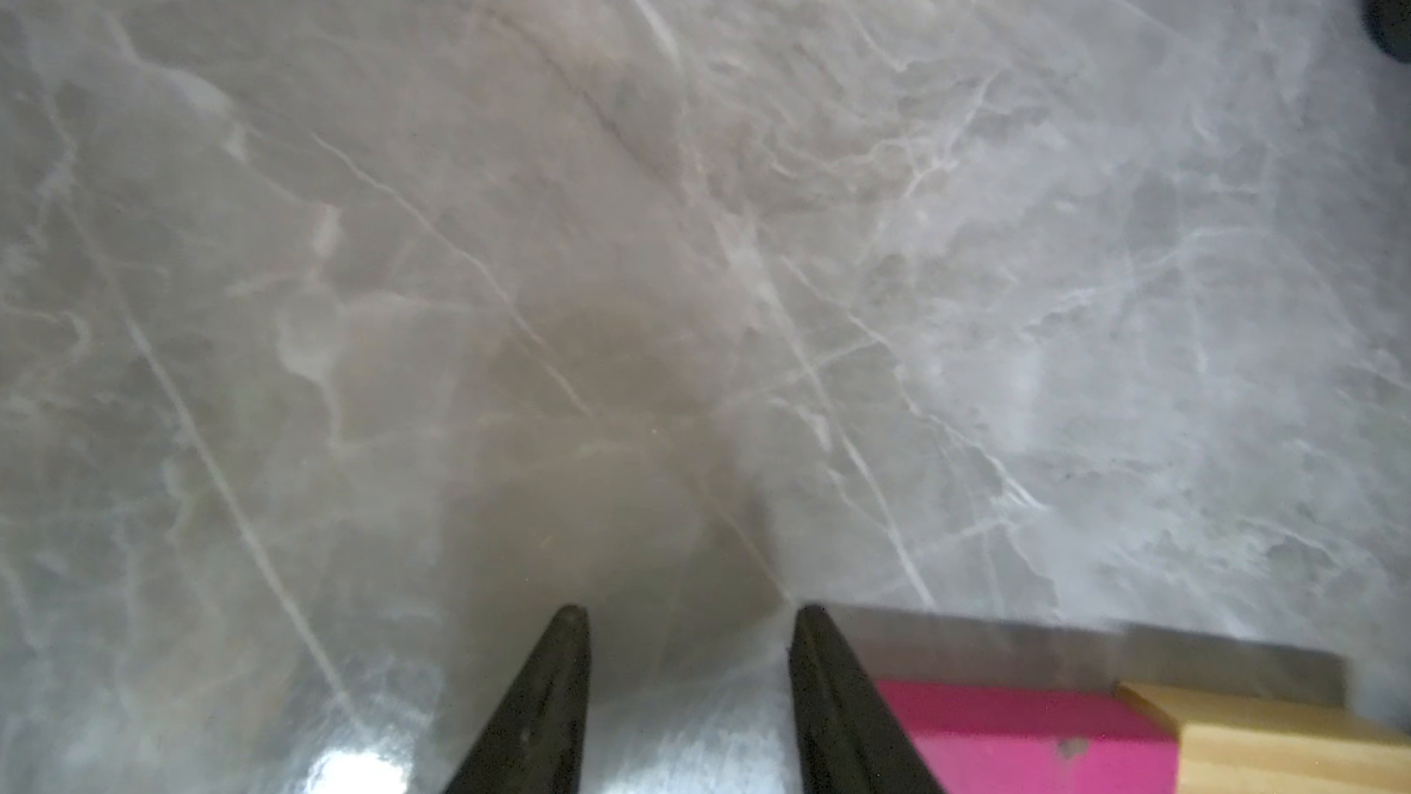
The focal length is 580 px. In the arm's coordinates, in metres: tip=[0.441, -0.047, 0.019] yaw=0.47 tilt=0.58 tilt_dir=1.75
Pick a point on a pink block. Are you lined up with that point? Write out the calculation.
Pink block: at (1052, 765)
Spot straight below the gripper: (684, 627)
Error right in the picture ≈ 0.060 m
Error up in the picture ≈ -0.019 m
Picture right, in the arm's axes = (cos(yaw), sin(yaw)) = (cos(0.47), sin(0.47)) = (0.892, 0.453)
Picture up, in the arm's axes = (-sin(yaw), cos(yaw)) = (-0.453, 0.892)
Move = error right × picture right + error up × picture up = 0.060 × (0.892, 0.453) + (-0.019) × (-0.453, 0.892) = (0.062, 0.010) m
Goal = tip + move = (0.441, -0.047) + (0.062, 0.010) = (0.503, -0.037) m
Distance to move = √(0.062² + 0.010²) = 0.063 m
Lined up (within 0.02 m)? 0.063 ≥ 0.02, so no
